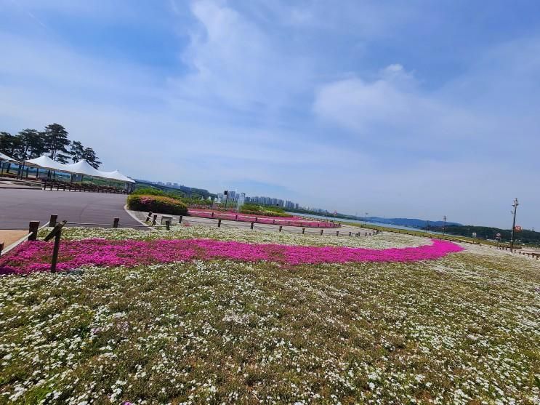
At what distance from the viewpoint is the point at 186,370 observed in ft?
17.0

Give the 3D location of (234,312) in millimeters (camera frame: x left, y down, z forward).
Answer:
(1198, 3692, 8078)

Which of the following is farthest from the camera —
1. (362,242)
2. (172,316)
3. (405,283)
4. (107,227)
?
(362,242)

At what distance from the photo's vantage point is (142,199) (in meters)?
36.2

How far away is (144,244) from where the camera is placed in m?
15.5

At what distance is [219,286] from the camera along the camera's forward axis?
1011 cm

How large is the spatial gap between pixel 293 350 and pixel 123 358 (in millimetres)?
4009

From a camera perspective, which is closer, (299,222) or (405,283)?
(405,283)

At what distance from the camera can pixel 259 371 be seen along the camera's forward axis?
541 centimetres

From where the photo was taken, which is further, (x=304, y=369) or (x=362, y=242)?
(x=362, y=242)

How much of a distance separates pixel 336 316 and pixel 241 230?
2141 cm

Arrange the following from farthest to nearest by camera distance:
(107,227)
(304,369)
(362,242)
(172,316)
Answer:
1. (362,242)
2. (107,227)
3. (172,316)
4. (304,369)

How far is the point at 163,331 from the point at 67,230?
15.2 m

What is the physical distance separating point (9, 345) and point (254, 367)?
5474 mm

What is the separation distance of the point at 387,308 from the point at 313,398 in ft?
21.8

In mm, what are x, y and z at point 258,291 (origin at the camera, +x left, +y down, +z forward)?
(491, 3772, 10133)

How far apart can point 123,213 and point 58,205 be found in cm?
644

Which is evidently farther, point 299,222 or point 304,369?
point 299,222

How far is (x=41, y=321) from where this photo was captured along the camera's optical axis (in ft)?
20.9

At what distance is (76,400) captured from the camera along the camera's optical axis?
13.7 ft

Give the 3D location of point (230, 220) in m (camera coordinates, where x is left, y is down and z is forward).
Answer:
(7.09, 3.22, 42.59)

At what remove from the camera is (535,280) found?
2056 cm

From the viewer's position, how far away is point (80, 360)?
5.17m
